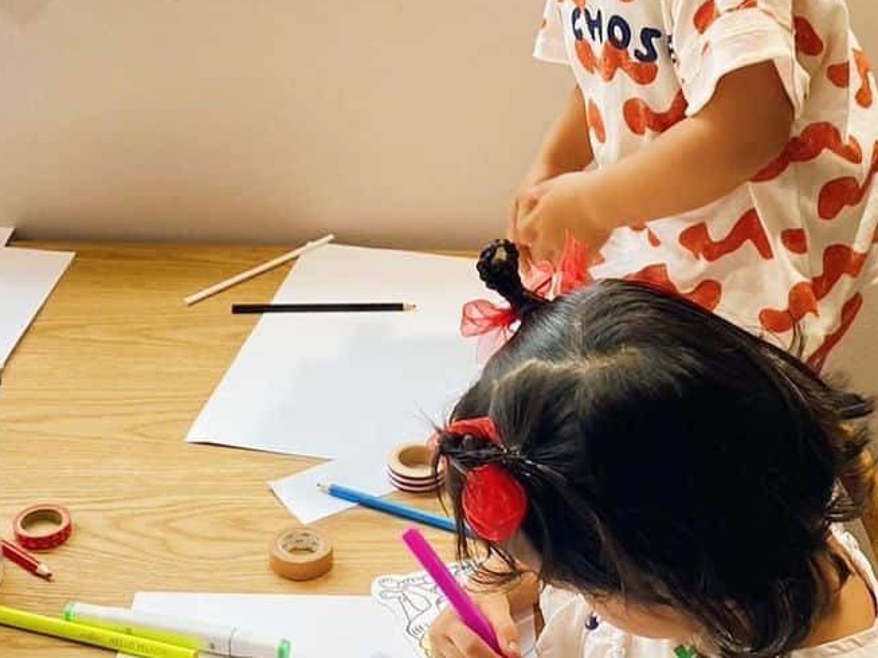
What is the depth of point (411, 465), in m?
0.95
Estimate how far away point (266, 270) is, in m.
1.27
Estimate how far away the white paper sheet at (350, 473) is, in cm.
94.4
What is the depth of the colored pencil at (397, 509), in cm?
92.0
